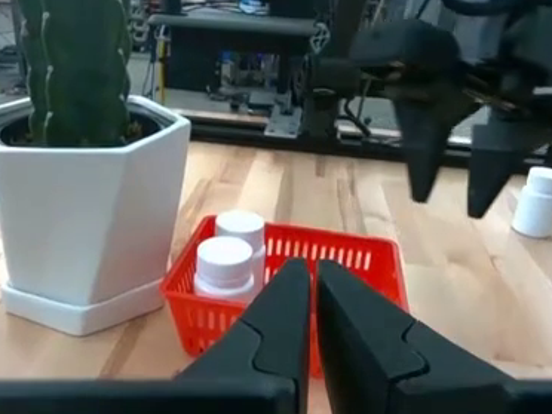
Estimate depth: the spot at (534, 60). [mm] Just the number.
280
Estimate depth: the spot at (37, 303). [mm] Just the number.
344
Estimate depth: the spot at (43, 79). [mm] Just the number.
299
